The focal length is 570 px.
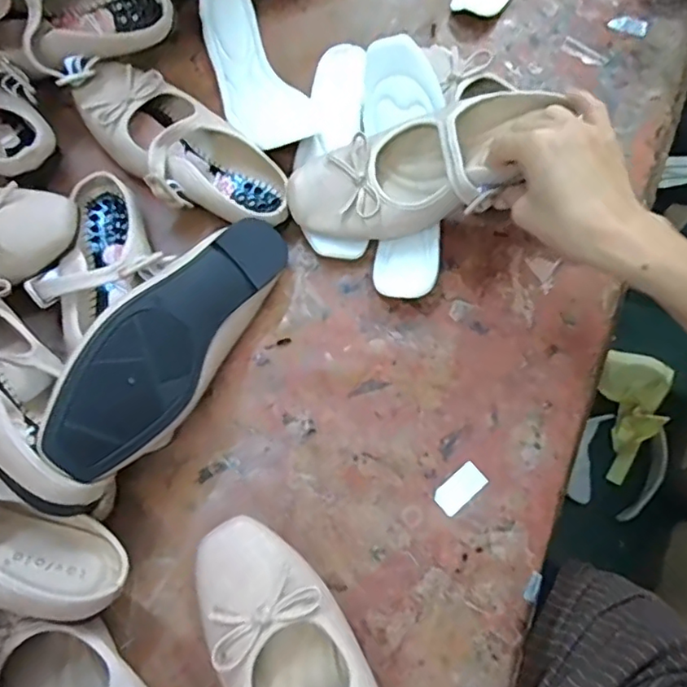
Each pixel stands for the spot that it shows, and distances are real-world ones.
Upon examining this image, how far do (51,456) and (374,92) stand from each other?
396mm

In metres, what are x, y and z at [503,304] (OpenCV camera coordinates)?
(0.135, -0.033, 0.483)

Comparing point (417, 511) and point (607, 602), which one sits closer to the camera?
point (417, 511)

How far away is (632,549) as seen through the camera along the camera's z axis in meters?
1.098

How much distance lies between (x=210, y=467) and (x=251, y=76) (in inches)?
15.16

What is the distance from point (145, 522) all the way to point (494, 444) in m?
0.268

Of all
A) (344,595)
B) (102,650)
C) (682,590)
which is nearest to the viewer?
(102,650)

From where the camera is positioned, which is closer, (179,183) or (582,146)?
(582,146)

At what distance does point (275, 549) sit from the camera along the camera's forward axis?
383mm

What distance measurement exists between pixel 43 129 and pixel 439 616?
50.4cm

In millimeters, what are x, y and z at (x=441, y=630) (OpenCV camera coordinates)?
(68, 198, 395)

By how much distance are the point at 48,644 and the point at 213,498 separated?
0.138 m

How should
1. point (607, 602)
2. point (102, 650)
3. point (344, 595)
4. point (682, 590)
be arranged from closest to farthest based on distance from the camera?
point (102, 650) → point (344, 595) → point (607, 602) → point (682, 590)

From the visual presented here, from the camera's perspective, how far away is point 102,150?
21.32 inches

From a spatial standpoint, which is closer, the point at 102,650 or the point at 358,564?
the point at 102,650

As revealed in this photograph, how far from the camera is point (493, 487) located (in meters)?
0.429

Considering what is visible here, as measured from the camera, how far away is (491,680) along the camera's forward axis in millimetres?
383

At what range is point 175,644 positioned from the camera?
0.396 metres

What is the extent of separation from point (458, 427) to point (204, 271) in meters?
0.228

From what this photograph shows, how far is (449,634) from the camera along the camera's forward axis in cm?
39.4

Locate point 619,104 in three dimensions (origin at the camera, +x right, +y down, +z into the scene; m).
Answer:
(0.267, -0.232, 0.556)

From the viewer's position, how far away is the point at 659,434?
3.478 feet

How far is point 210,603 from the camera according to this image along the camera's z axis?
36.7 cm
